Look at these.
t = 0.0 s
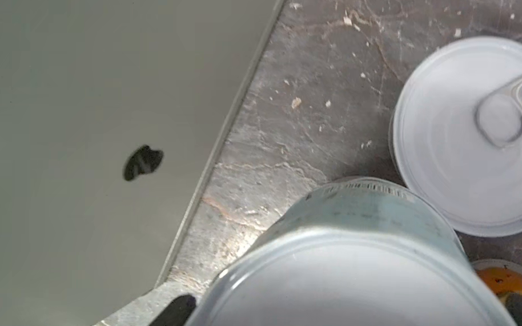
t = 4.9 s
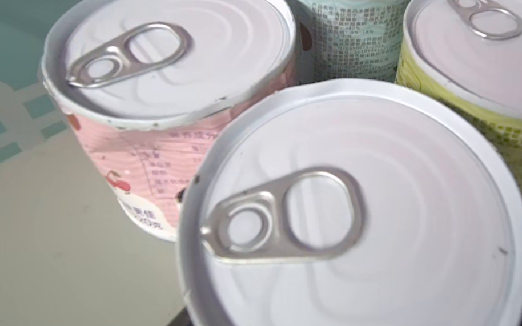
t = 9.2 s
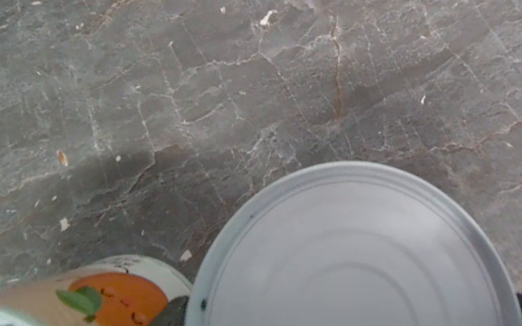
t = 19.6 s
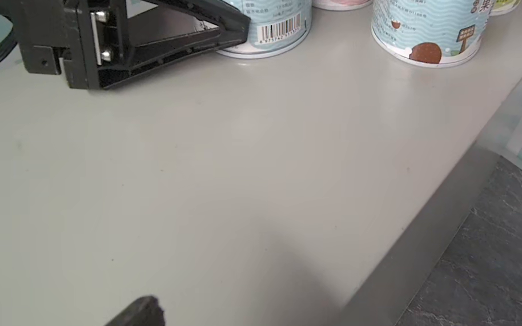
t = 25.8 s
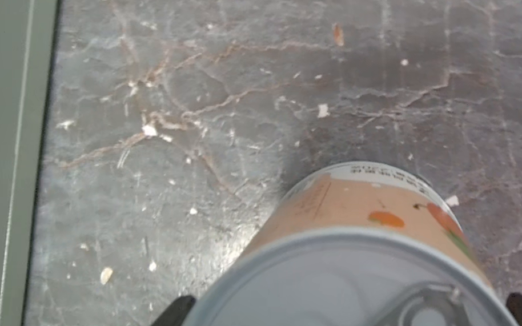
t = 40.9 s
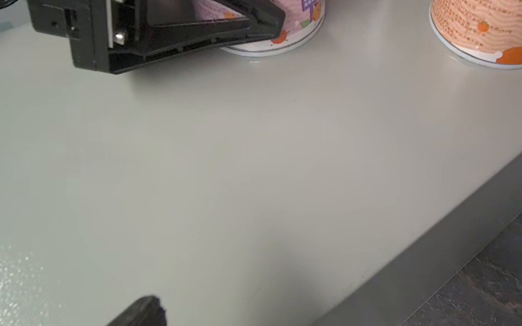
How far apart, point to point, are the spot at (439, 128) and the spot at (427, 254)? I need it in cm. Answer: About 6.0 cm
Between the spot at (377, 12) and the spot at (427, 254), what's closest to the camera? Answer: The spot at (427, 254)
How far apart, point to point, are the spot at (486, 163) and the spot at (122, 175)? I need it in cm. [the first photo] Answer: About 14.2 cm
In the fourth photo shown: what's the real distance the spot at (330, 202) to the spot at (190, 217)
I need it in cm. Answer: About 5.8 cm
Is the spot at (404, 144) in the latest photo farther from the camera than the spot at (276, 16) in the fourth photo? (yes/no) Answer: No
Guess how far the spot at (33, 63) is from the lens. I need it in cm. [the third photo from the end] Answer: About 20.9 cm
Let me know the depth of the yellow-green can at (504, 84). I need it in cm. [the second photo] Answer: About 10.2 cm
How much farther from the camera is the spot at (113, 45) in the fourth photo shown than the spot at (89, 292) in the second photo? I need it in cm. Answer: 5.6 cm
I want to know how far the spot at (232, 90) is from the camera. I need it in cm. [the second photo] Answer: About 11.3 cm
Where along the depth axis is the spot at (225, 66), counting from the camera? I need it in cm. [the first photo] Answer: About 19.6 cm
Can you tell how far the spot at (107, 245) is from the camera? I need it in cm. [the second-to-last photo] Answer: About 16.5 cm
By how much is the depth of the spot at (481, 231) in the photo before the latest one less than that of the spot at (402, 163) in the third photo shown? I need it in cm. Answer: 2.1 cm
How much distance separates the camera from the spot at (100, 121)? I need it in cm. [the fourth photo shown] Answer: About 20.9 cm
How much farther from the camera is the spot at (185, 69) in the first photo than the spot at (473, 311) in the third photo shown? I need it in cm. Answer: 8.9 cm
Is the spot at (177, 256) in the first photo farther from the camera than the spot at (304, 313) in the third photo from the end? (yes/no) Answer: Yes
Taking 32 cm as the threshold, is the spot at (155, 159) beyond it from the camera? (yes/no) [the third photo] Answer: No
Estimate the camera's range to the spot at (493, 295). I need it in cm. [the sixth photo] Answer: About 44.7 cm
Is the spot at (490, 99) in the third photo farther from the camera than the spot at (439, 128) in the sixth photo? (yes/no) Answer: No
